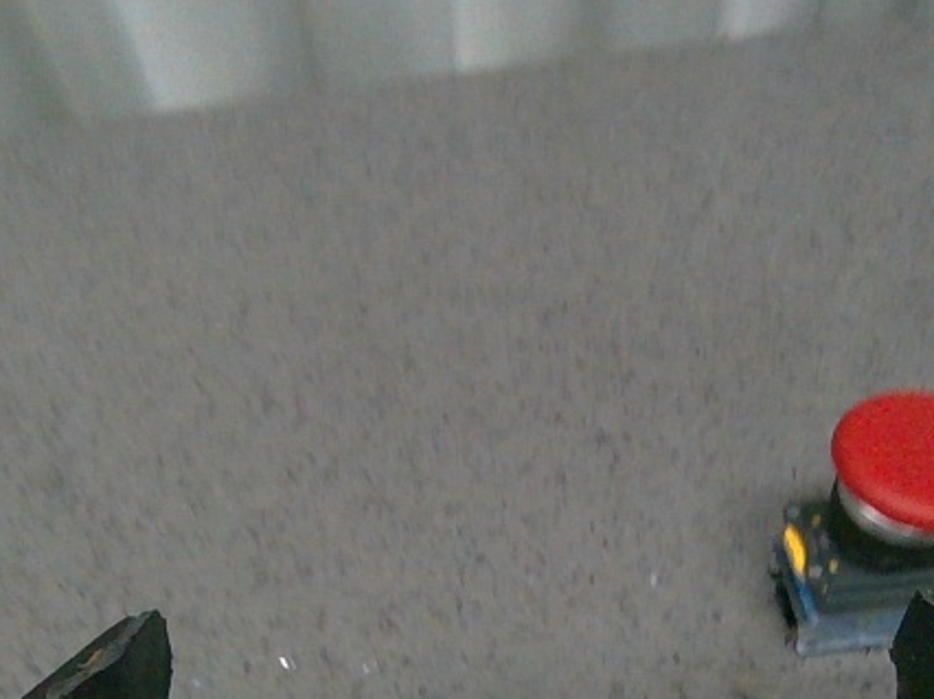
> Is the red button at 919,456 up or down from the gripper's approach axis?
down
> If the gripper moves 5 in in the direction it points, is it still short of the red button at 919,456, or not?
no
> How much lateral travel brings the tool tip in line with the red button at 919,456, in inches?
right: 3.9 in
